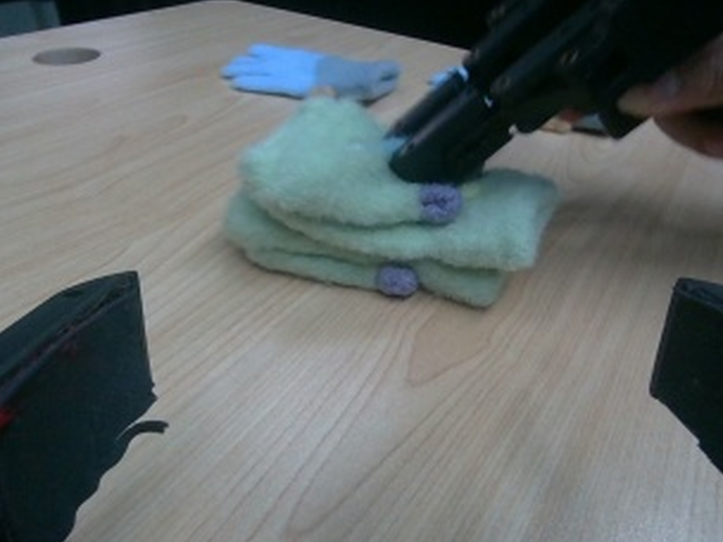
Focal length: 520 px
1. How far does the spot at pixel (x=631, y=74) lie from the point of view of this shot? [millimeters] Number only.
149
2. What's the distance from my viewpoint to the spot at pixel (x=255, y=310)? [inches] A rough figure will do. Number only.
7
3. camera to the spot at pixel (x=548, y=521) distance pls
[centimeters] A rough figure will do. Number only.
13
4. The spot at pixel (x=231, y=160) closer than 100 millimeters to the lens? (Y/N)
N.
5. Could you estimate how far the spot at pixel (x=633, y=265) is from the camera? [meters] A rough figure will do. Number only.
0.22
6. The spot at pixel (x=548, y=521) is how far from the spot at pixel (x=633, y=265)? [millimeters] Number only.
133
